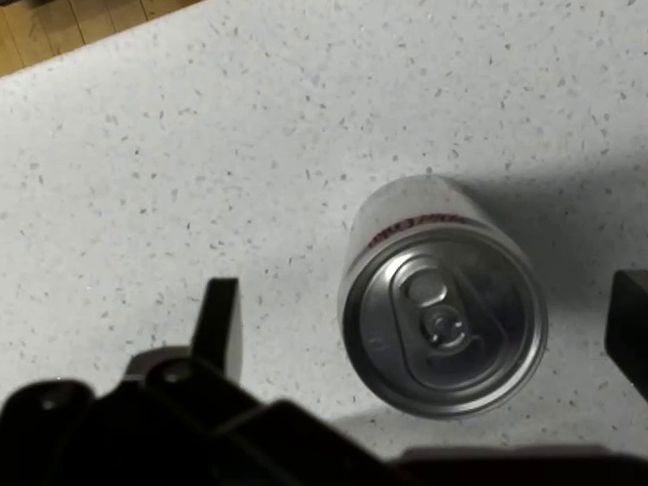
Q1. What distance is the white worktop at <271, 127> from the camera at?
[1] 61.2cm
[2] 286.7cm
[3] 132.4cm
[4] 28.3cm
A1. [4]

Q2. What distance is the can at <444, 325> from the camera at?
[1] 18.8cm
[2] 40.0cm
[3] 180.2cm
[4] 84.9cm
A2. [1]

Q3. What distance is the spot at pixel <329, 161> from the camera at?
[1] 62.4cm
[2] 28.4cm
A3. [2]

Q4. What distance is the spot at pixel <174, 283> from the camera at?
[1] 29.8cm
[2] 8.0cm
[3] 19.2cm
[4] 12.4cm
A4. [1]

Q5. What distance is the spot at pixel <167, 400> from the camera at?
[1] 7.1cm
[2] 10.8cm
A5. [2]

Q6. What distance is the spot at pixel <18, 28> from the camera at?
[1] 797.8cm
[2] 118.3cm
[3] 223.5cm
[4] 422.3cm
A6. [2]

